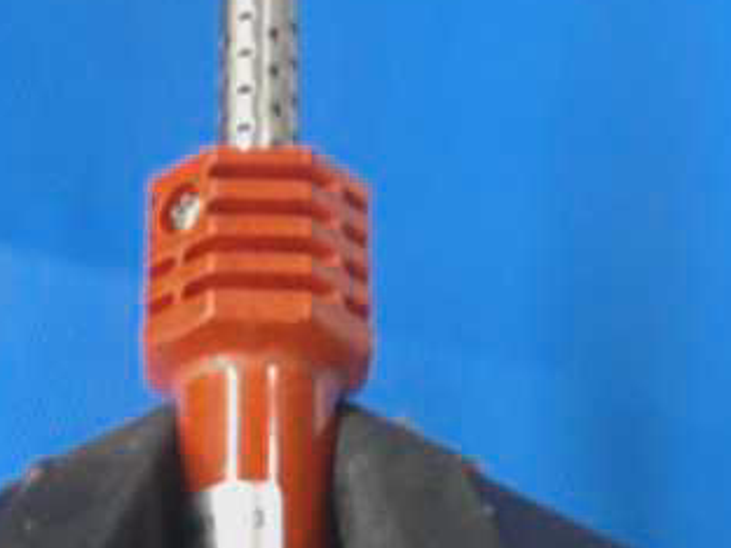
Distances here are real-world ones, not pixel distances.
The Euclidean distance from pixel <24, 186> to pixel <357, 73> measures 6 cm.
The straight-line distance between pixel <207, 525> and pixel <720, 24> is 15 cm.
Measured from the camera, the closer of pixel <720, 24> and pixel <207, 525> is pixel <207, 525>.
